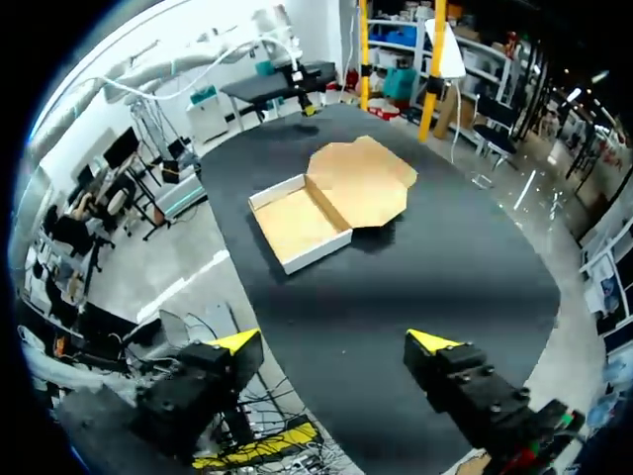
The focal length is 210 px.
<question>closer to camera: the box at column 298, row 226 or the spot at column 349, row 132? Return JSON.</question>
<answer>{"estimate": "box at column 298, row 226"}</answer>
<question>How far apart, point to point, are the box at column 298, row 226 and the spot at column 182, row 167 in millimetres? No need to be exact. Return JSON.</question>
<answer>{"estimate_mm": 1731}</answer>
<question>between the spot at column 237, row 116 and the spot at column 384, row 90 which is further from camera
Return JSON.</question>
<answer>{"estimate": "spot at column 384, row 90"}</answer>
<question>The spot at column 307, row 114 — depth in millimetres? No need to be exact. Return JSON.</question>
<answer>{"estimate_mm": 539}</answer>
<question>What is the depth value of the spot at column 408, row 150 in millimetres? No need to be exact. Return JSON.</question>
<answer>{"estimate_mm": 588}</answer>
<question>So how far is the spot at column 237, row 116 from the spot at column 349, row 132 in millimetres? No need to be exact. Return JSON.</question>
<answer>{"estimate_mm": 1959}</answer>
